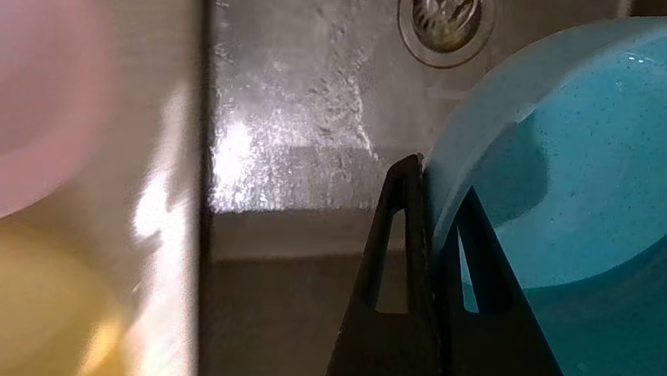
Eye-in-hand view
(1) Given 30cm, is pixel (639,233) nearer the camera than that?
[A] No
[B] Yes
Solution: B
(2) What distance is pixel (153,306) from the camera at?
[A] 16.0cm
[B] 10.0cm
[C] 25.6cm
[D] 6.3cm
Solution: C
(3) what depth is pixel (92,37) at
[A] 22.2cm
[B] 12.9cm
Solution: A
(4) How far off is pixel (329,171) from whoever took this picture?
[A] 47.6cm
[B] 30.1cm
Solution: A
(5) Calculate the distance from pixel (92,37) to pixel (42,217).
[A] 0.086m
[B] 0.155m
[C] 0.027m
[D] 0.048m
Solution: A
